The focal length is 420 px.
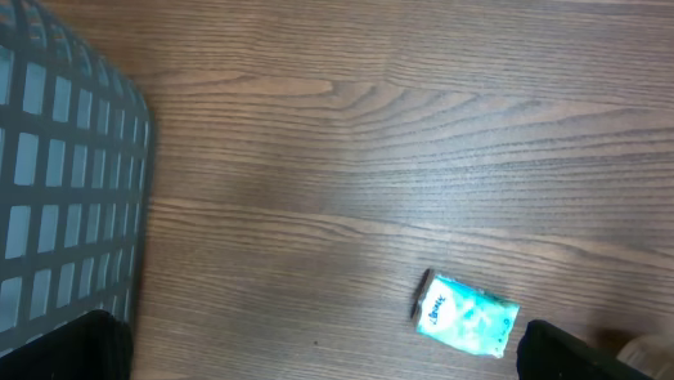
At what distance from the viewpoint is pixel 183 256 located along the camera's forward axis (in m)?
0.387

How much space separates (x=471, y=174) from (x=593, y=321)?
0.542 ft

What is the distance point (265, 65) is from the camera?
0.390m

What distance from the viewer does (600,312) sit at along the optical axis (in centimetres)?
37.0

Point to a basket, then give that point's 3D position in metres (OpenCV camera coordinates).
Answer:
[23,150], at (-0.157, -0.020, 0.201)

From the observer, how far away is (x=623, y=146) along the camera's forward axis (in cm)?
37.4

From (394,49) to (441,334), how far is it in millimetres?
253

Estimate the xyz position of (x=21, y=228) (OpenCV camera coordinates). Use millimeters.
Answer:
(-160, 20, 204)

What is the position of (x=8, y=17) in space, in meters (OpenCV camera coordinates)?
(-0.152, -0.080, 0.185)

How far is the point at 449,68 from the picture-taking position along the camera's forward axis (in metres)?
0.383

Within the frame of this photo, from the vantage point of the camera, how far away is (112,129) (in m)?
0.287

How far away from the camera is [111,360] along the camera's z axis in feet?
0.300

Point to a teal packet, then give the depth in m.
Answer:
(466, 314), 0.347 m

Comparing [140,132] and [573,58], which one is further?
[573,58]

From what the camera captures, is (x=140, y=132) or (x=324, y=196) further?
(x=324, y=196)

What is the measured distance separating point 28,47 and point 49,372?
0.193 m

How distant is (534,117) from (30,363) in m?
0.396

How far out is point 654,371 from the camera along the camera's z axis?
1.024 ft

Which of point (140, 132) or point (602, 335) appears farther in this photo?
point (602, 335)
